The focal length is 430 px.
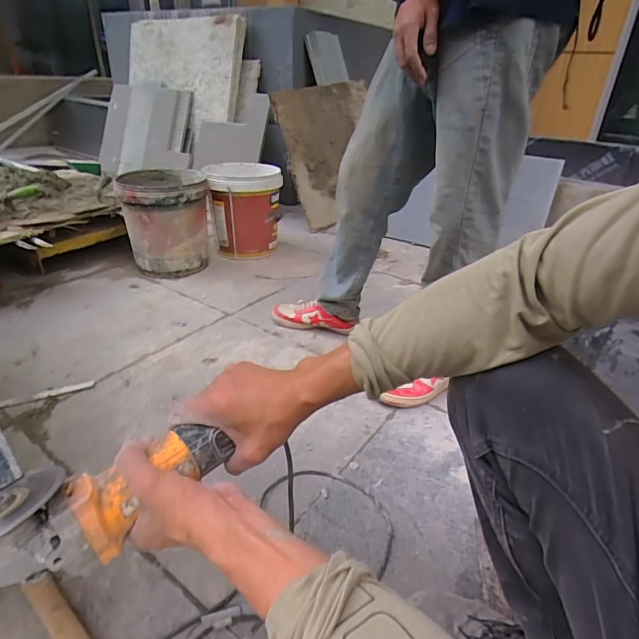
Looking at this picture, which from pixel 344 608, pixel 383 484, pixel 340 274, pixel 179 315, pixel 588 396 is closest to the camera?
pixel 344 608

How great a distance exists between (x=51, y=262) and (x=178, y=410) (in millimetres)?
1480

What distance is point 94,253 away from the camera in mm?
1723

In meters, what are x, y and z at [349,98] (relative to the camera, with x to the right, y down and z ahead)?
(0.175, -1.306, 2.567)

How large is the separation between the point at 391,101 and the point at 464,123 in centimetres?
21.2

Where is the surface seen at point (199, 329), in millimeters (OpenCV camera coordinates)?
(-356, 30, 1288)

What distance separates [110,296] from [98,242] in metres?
0.39

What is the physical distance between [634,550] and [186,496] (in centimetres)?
35.8

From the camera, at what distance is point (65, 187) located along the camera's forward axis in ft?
6.41

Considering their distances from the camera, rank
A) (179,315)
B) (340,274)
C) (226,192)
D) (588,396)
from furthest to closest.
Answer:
(226,192)
(179,315)
(340,274)
(588,396)

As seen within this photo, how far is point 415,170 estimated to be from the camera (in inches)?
35.90

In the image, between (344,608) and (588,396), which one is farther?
(588,396)

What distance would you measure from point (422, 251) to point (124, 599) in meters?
1.69

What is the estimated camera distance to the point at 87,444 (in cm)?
88.0

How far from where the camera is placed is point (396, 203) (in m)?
0.97

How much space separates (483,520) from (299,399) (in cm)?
22.9

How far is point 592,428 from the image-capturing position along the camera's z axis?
0.35m

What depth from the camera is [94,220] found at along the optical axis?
161.4cm

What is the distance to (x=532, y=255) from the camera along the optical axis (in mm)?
335

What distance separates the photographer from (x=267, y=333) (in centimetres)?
128.7

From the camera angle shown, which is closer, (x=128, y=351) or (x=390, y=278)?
(x=128, y=351)

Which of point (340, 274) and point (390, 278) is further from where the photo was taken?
point (390, 278)

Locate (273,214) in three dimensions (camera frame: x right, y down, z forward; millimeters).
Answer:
(-192, -434, 1797)
